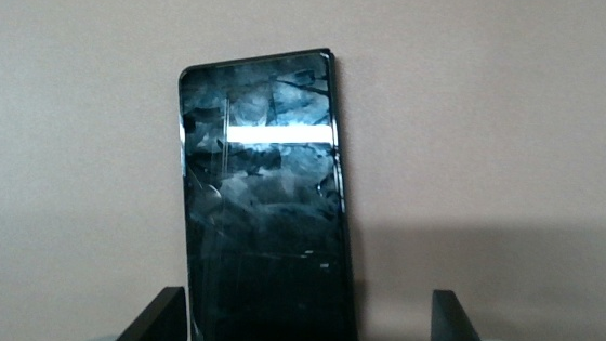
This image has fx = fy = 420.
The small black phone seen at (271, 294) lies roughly 2.6 centimeters from the fingertips.
